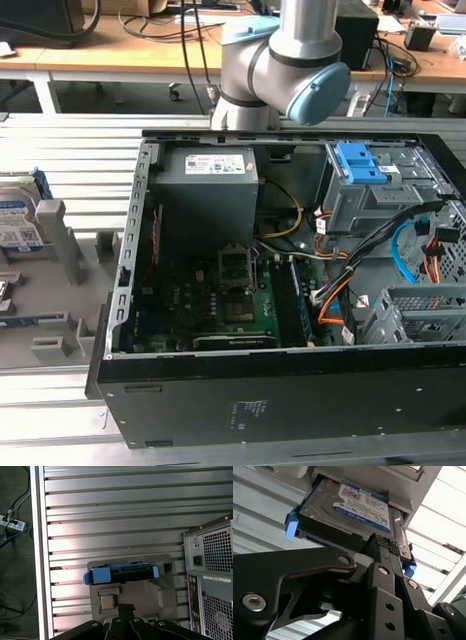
**Compare the disk at pixel (352, 508) with point (343, 627): which one is closer to the camera?**
Point (343, 627).

**Would point (429, 549) be farther from the viewpoint than point (428, 487)?**
Yes.

**From this vantage point, how far off is point (237, 591) (meters)?**
0.073 metres.

**Would you say point (443, 598) is behind point (431, 621), depth-wise, from the camera's view?**
Yes.

**How much distance separates the camera from point (269, 487) (meters)?**
0.370 metres.

